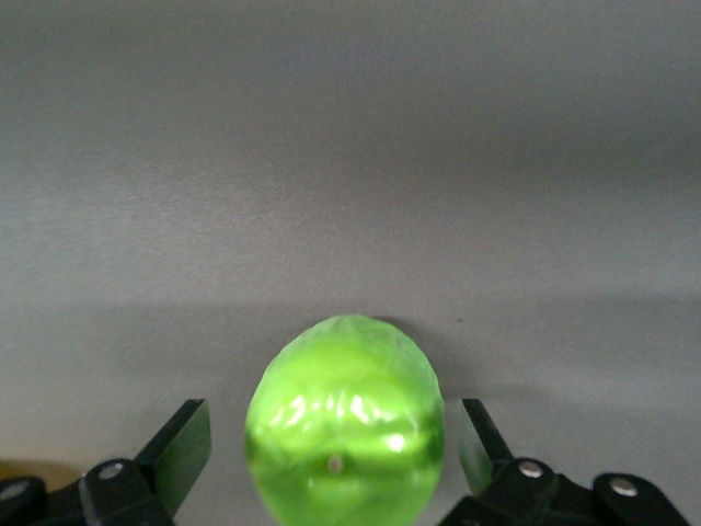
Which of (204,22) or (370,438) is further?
(204,22)

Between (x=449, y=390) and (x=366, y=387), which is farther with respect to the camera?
(x=449, y=390)

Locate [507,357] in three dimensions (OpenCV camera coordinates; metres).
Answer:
(0.067, 0.040, 0.182)

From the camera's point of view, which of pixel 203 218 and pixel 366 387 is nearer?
pixel 366 387

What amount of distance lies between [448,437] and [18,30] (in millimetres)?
273

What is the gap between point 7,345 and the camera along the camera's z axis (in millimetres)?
200

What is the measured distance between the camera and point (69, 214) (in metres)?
0.20

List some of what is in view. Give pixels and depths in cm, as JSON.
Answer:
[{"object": "apple", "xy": [347, 421], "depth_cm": 12.3}]

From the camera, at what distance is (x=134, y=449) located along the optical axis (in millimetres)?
195

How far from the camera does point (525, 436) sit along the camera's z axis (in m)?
0.18

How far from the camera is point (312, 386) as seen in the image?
5.06 inches

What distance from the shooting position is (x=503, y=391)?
182 mm

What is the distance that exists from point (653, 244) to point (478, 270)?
74 millimetres

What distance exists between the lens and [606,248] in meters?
0.18

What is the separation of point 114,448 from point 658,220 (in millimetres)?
263

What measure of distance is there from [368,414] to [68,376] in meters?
0.16

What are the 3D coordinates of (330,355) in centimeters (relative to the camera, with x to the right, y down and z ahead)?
(-0.7, 2.9, 13.4)

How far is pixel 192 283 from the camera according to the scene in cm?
19.3
